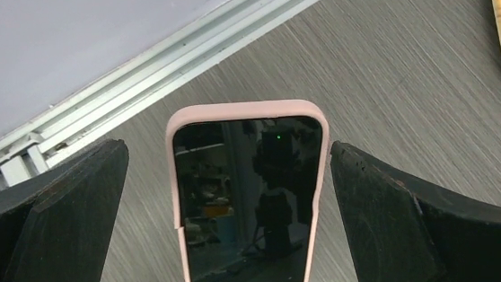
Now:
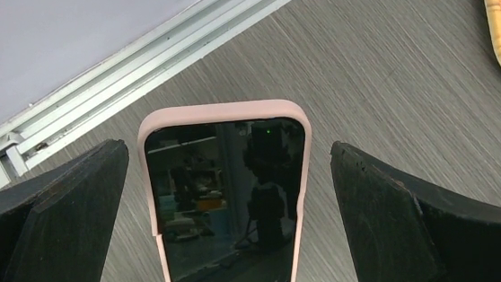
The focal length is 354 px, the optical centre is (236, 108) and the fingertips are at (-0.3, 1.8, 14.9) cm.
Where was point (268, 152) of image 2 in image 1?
[278, 157]
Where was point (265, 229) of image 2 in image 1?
[272, 236]
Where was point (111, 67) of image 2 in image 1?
[129, 71]
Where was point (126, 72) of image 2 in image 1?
[143, 76]
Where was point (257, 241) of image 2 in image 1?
[264, 248]
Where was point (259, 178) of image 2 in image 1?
[269, 183]
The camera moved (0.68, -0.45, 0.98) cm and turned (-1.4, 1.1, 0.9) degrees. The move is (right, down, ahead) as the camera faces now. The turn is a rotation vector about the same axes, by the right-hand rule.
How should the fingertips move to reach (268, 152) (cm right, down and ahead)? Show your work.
Match in image 1: (278, 157)
Lens distortion: too large to triangulate
Estimated depth ≈ 15.2 cm
Right of the camera = (x − centre x) × depth ÷ focal length = (268 − 236) × 15.2 ÷ 354 = 1.4 cm
Down from the camera = (y − centre y) × depth ÷ focal length = (152 − 108) × 15.2 ÷ 354 = 1.9 cm
Offset = (right, down, depth) − fingertips = (1.4, 1.9, 15.2) − (-0.3, 1.8, 14.9) = (1.7, 0.1, 0.3) cm
If I closed now, would that point be between the fingertips? yes
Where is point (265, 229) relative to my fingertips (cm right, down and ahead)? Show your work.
Match in image 1: (272, 236)
Lens distortion: small
Without the rotation = (272, 236) rotated by (1.4, -1.1, -0.9) degrees = (267, 226)
Parallax in y = 226 − 229 = -3 px, too small to triangulate
Estimated depth ≈ 17.9 cm
Right of the camera = (x − centre x) × depth ÷ focal length = (265 − 236) × 17.9 ÷ 354 = 1.5 cm
Down from the camera = (y − centre y) × depth ÷ focal length = (229 − 108) × 17.9 ÷ 354 = 6.1 cm
Offset = (right, down, depth) − fingertips = (1.5, 6.1, 17.9) − (-0.3, 1.8, 14.9) = (1.8, 4.3, 3.0) cm
If I closed now, would that point be between the fingertips? no
